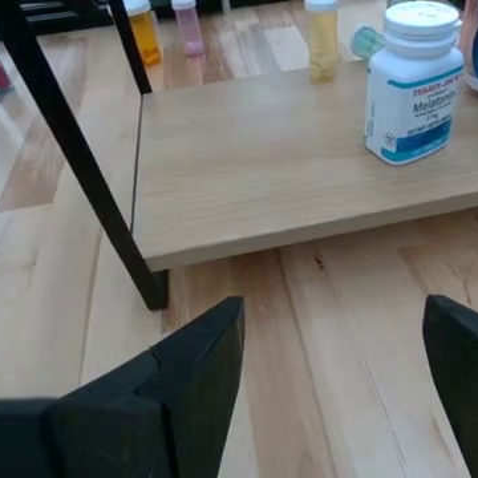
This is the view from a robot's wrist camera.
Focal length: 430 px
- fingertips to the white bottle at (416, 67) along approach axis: 15.4 cm.
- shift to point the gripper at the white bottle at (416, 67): Right by 5.2 cm, up by 6.2 cm.
